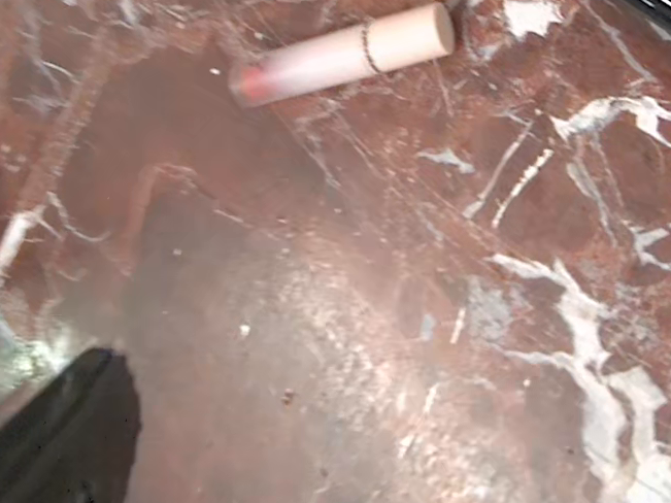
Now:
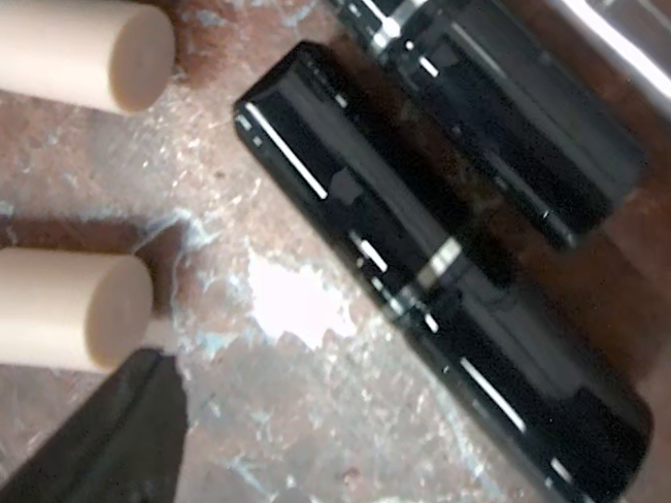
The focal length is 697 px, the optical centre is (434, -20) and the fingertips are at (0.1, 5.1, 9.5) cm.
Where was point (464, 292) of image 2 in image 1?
out of view
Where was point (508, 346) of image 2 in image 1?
out of view
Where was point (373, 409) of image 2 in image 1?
[579, 55]
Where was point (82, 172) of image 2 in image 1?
out of view
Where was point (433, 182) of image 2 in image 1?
out of view
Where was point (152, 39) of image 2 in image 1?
out of view
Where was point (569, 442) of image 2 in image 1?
out of view
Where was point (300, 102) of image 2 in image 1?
out of view
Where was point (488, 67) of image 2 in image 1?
out of view
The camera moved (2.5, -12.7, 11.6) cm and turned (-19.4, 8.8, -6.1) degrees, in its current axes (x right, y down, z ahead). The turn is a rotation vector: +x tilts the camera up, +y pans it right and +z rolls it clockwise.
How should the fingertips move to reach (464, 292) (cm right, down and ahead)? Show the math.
Match in image 1: out of view, so can't triangulate
Depth by eye ≈ 10.1 cm
Right of the camera ≈ 0.4 cm
Down from the camera ≈ 4.2 cm
Offset = (right, down, depth) - fingertips = (0.4, 4.2, 10.1) - (0.1, 5.1, 9.5) = (0.3, -0.9, 0.6) cm
Would the fingertips close on that exact spot? maybe
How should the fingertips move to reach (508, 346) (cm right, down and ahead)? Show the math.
Match in image 1: out of view, so can't triangulate
Depth by eye ≈ 10.0 cm
Right of the camera ≈ 1.1 cm
Down from the camera ≈ 4.9 cm
Offset = (right, down, depth) - fingertips = (1.1, 4.9, 10.0) - (0.1, 5.1, 9.5) = (1.0, -0.2, 0.5) cm
Would the fingertips close on that exact spot? maybe
